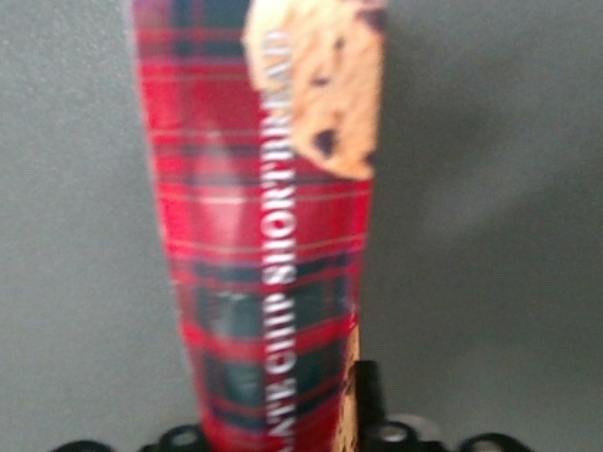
> Of the plaid carton near <262, 213> and the point at <42, 243>, which lies nearer to the camera? Return JSON.
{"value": "plaid carton near <262, 213>"}
> Next: the point at <49, 94> or the point at <233, 42>, which is closer to the camera? Return JSON.
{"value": "point at <233, 42>"}
> I'd like the distance from the camera to the point at <587, 177>. I need it in inches. Return JSON.
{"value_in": 6.7}
